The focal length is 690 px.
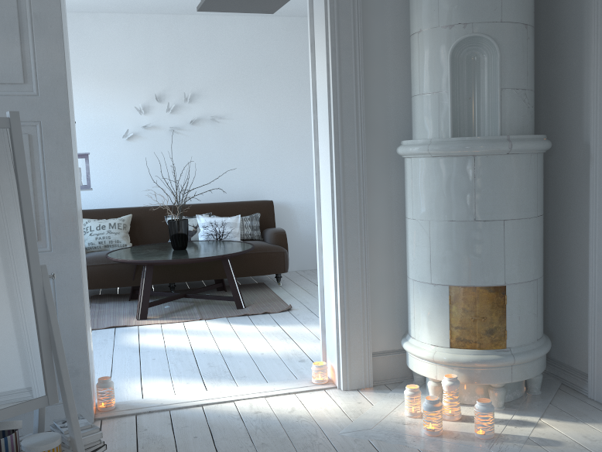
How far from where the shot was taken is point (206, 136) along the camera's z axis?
24.4ft

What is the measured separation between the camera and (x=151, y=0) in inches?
260

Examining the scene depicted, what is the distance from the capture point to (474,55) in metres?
3.33

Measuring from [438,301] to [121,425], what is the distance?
168cm

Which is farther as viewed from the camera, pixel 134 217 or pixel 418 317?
pixel 134 217

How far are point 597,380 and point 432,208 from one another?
1.21 meters

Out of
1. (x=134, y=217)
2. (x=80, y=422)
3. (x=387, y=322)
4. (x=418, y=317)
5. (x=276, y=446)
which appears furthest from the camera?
(x=134, y=217)

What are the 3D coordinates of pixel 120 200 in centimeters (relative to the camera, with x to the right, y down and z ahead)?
(-189, -27, 728)

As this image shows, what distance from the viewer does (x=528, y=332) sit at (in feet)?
11.0

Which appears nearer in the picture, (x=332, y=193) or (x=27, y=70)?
(x=27, y=70)

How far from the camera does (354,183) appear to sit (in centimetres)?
365

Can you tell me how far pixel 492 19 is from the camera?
10.5 feet

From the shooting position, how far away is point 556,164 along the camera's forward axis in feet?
12.2

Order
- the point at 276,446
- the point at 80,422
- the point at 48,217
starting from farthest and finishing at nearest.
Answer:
the point at 48,217 > the point at 276,446 > the point at 80,422

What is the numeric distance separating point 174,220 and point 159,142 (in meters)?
1.46

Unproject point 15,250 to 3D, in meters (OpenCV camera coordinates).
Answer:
(-1.08, 0.09, 2.64)

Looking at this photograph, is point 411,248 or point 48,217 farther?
point 411,248

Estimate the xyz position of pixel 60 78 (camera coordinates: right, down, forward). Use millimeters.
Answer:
(-1107, -680, 3223)

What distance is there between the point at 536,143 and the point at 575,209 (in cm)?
57

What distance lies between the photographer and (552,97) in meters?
3.72

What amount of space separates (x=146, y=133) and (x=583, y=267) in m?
5.00

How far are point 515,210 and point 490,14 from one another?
93 cm

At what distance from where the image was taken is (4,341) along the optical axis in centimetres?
258
